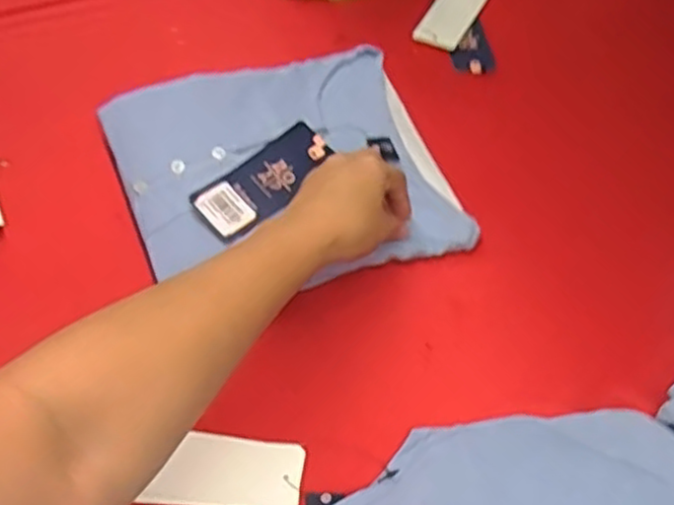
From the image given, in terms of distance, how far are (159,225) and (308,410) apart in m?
0.182

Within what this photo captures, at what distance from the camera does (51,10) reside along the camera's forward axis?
29.24 inches

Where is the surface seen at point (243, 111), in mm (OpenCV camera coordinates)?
(-74, -110, 594)

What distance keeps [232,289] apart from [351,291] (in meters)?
0.160

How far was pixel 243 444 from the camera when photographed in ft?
1.488

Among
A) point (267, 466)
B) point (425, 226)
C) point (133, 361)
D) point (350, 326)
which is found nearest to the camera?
point (133, 361)

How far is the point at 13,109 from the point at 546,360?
0.492 metres

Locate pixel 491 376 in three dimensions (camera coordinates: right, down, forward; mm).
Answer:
(118, 95, 523)

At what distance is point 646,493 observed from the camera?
1.421ft

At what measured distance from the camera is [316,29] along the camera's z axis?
76.9cm

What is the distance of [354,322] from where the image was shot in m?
0.523

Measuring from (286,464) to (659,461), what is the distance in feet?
0.816

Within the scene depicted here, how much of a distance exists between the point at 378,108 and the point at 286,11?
0.213m

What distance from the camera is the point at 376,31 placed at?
76.7 cm

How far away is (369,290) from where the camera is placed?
0.539 metres

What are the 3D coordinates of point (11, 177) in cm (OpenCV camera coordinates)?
(-26.6, -5.9, 61.4)

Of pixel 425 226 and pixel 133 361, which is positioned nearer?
pixel 133 361

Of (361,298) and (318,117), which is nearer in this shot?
(361,298)

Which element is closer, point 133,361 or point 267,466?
point 133,361

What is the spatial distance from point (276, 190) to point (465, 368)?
199 mm

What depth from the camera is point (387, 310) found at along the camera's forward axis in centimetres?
53.4

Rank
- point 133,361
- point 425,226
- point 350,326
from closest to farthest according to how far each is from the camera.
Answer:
point 133,361 → point 350,326 → point 425,226

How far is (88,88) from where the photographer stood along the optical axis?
68.2 cm
